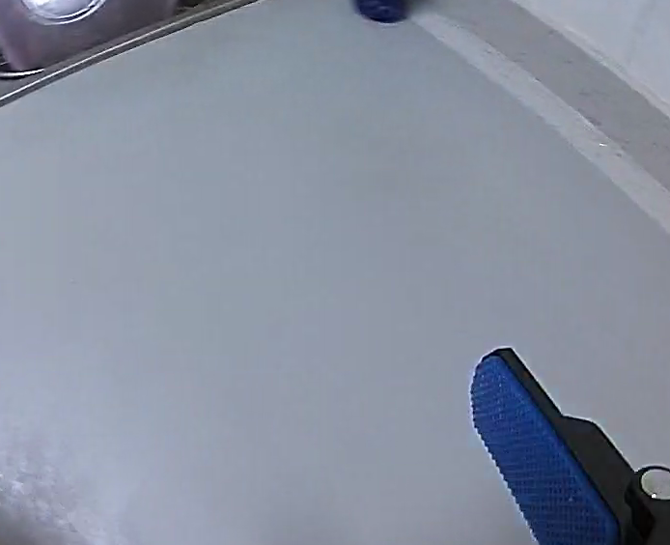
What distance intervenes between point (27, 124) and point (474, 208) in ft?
1.149

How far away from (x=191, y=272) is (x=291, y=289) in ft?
0.207

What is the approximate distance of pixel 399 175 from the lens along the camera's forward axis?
0.424 metres

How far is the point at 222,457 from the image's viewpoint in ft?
1.000

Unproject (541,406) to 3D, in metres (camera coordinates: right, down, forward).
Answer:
(0.036, 0.024, 0.098)

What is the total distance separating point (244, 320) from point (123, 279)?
0.082 m

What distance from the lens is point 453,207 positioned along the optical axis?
414 millimetres

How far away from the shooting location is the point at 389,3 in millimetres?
513

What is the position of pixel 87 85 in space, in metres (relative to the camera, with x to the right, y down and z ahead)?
(-0.203, -0.154, 0.445)

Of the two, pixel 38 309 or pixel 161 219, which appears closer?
pixel 38 309

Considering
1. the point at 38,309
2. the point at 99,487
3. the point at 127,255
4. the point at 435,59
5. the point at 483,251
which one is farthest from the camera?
the point at 435,59

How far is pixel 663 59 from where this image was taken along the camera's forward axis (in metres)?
0.394

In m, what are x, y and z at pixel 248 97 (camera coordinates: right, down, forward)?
(-0.067, -0.138, 0.453)

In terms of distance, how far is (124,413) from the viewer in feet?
1.015

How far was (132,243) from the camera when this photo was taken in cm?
36.9

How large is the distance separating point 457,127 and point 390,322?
185 mm

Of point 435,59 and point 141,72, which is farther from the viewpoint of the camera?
point 435,59

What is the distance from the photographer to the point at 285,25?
0.510 meters

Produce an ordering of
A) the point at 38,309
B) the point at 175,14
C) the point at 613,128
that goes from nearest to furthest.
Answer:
the point at 38,309, the point at 613,128, the point at 175,14

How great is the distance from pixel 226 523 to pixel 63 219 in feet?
0.746

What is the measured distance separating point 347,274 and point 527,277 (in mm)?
124

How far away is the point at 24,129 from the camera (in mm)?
412

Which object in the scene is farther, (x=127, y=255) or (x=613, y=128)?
(x=613, y=128)
